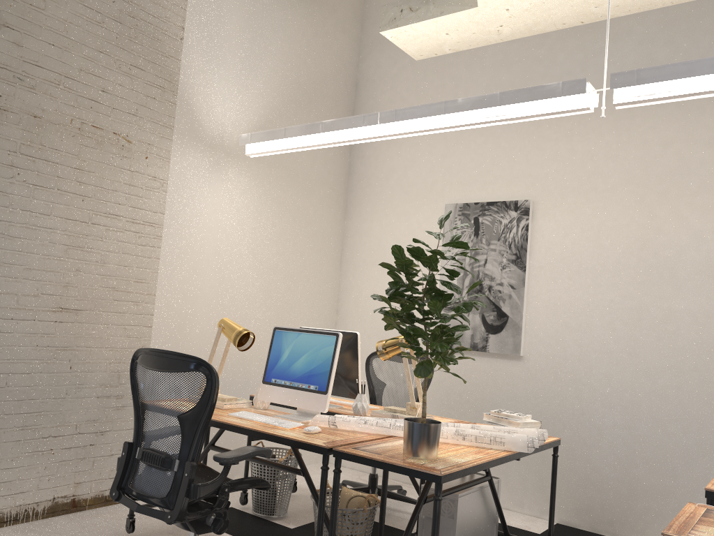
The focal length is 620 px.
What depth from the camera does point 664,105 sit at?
425 cm

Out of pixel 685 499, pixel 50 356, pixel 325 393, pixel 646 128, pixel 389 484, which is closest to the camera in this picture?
pixel 325 393

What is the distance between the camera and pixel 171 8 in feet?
13.8

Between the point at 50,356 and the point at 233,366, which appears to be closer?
the point at 50,356

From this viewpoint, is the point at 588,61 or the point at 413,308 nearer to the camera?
the point at 413,308

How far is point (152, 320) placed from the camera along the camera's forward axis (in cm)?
415

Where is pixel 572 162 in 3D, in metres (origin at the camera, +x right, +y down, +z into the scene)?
(1.60, -0.85, 4.59)

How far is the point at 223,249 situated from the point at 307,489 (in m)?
1.92

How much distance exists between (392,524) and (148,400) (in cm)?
204

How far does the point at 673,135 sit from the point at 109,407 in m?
4.13

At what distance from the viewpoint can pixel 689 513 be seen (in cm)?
215

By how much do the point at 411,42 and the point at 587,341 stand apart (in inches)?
93.6

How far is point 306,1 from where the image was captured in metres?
5.31

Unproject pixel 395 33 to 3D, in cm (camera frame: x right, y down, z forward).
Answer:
(24, -152, 386)

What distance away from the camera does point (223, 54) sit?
459cm

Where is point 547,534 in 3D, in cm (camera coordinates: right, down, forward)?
(126, 170, 410)

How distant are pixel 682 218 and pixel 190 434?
3408 millimetres

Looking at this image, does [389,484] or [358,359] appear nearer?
[358,359]

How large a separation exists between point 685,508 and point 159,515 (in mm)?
1993

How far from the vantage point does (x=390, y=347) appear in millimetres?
3696

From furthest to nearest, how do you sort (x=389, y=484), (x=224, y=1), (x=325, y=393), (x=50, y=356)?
(x=389, y=484) > (x=224, y=1) > (x=50, y=356) > (x=325, y=393)

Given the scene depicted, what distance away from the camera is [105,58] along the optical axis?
3.83m

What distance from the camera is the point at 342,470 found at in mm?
5368
